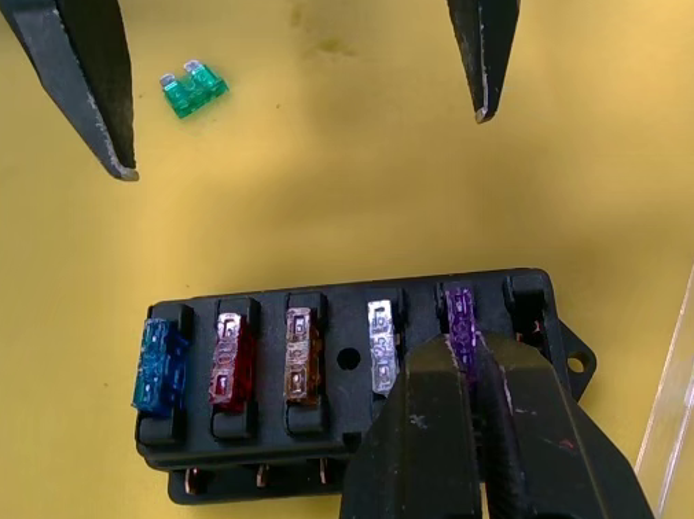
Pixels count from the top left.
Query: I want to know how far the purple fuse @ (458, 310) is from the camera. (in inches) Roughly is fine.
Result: roughly 4 in
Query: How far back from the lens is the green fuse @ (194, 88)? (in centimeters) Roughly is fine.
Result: roughly 16 cm
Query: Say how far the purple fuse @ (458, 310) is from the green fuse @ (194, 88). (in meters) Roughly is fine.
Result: roughly 0.12 m
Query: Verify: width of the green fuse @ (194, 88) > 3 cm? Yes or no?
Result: no
